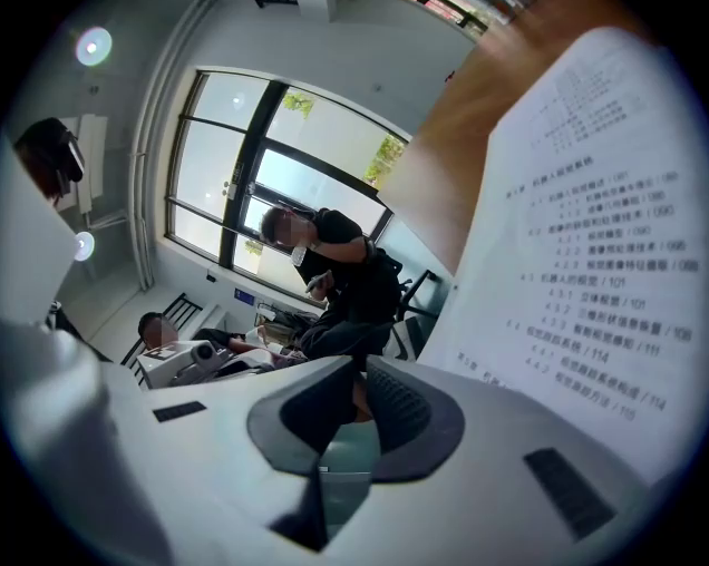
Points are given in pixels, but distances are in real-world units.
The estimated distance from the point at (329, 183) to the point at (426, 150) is 2.57 m.
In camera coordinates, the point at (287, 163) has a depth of 2.24 m.
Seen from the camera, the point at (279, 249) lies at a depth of 3.00 m.
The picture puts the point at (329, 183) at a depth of 2.45 m.
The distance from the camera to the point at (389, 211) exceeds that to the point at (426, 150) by 2.39 m.
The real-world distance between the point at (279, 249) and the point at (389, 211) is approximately 2.13 m.
